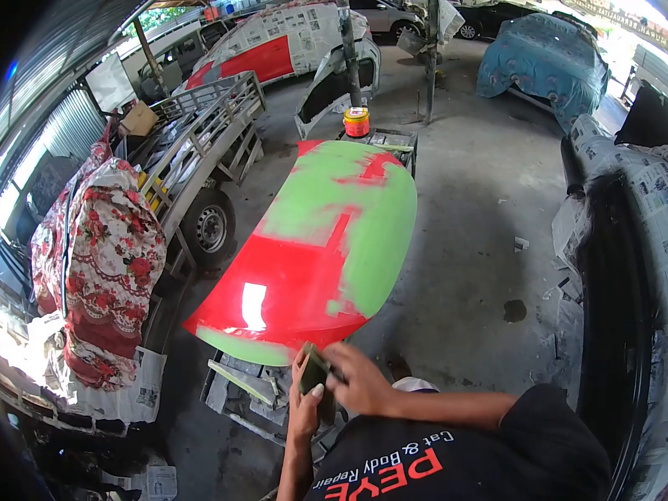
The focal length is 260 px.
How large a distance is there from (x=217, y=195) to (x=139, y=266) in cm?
97.9

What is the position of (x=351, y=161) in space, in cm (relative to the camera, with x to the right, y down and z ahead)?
(8.0, -45.1, 124.8)

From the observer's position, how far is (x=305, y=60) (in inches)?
126.81

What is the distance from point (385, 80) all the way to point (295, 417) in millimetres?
3574

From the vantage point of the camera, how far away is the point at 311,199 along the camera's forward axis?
1126 millimetres

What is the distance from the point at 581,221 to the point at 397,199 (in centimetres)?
142.5

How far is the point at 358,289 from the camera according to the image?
869 millimetres

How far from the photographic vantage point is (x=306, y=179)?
1207 millimetres

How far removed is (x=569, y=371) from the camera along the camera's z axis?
1037 millimetres

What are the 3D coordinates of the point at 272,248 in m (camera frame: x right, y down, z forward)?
(-0.254, -0.010, 1.035)

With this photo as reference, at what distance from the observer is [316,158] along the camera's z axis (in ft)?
4.398

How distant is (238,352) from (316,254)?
51.0 cm

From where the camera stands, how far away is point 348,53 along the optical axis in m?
2.005

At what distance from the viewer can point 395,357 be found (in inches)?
56.84

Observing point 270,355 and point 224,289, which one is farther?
point 224,289

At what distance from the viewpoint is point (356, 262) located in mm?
909

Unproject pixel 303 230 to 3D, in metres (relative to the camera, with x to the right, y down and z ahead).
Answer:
(-0.124, -0.079, 1.032)

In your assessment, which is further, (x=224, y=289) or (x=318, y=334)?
(x=224, y=289)

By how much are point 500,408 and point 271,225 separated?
3.406 feet

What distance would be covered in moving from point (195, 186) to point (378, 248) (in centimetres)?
126.9
